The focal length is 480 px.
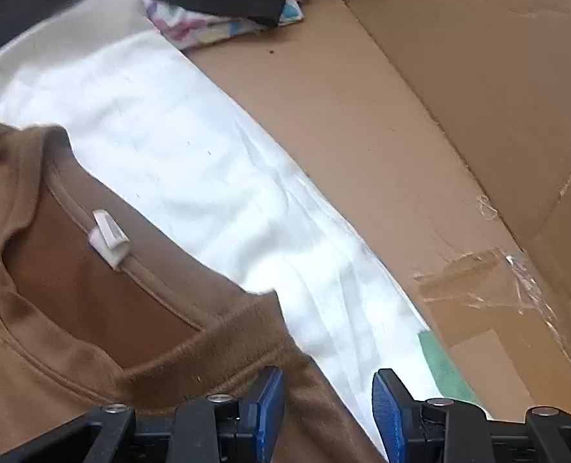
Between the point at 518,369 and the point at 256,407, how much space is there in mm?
152

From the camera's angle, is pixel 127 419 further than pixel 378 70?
No

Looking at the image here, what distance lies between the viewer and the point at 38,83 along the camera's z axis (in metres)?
0.324

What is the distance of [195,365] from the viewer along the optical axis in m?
0.150

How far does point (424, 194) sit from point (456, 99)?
6.8 centimetres

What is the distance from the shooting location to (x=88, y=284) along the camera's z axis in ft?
0.686

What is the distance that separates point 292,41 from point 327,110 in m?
0.102

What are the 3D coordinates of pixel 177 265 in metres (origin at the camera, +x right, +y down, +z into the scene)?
(-0.048, 0.015, 0.210)

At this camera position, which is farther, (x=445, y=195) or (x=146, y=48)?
(x=146, y=48)

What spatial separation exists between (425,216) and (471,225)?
2.7cm

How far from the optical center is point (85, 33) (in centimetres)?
33.2

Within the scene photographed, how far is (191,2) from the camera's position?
1.207ft

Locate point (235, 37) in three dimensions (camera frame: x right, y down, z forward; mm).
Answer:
(-46, -167, 393)

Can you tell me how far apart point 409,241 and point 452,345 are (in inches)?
2.48

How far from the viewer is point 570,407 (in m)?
0.180

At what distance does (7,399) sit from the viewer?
0.574ft

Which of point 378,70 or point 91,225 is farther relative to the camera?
point 378,70

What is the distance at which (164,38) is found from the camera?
1.146 feet

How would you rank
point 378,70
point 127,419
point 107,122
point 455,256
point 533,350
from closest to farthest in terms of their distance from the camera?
point 127,419
point 533,350
point 455,256
point 107,122
point 378,70

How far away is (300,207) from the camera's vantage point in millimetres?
239

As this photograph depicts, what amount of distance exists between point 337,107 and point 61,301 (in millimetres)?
215

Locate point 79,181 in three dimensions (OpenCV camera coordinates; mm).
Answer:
(-115, -29, 252)

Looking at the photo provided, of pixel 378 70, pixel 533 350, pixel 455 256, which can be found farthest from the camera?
pixel 378 70
